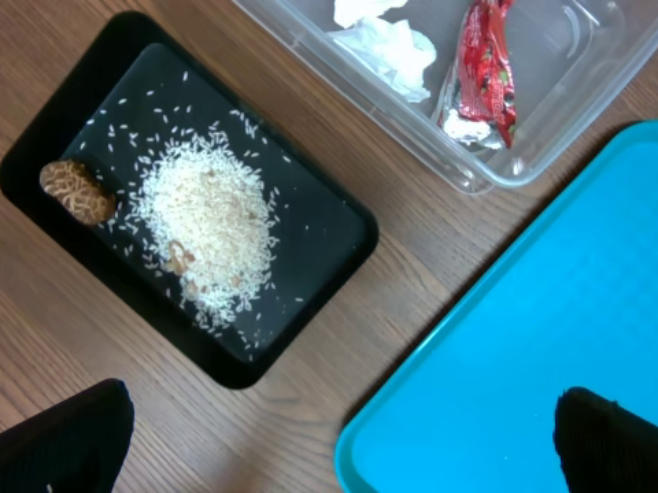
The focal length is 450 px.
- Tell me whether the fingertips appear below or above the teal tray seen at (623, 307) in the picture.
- The fingertips appear below the teal tray seen at (623, 307) in the picture.
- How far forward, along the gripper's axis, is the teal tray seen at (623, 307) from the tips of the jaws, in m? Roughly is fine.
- About 0.25 meters.
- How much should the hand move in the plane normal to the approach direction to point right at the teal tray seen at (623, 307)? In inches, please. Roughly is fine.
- The gripper should go 9 inches right and 5 inches down.
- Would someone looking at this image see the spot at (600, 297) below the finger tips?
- No.
